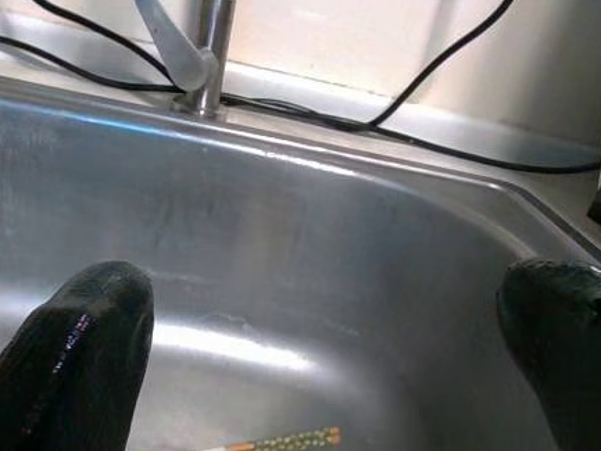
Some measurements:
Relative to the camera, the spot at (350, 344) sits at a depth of 0.426 metres.
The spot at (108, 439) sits 0.077 metres from the camera.
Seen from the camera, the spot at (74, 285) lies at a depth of 0.084 metres.
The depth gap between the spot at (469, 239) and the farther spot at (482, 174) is 0.115 metres.
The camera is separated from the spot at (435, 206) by 0.371 metres.
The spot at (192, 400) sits 0.386 metres from the camera.
